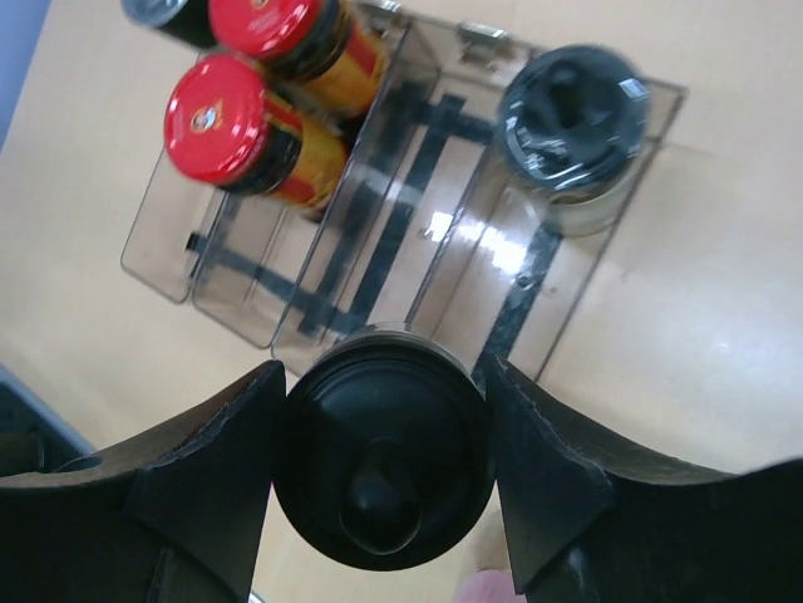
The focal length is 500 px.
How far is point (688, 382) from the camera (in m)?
0.278
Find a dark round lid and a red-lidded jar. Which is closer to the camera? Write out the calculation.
Dark round lid: pixel (575, 107), depth: about 20.0 cm
Red-lidded jar: pixel (235, 137), depth: about 24.0 cm
Comparison: 20.0 < 24.0
Closer to the camera: dark round lid
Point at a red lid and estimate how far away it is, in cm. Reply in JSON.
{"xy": [260, 28], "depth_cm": 23.7}
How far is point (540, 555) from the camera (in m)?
0.091
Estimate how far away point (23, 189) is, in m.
0.530
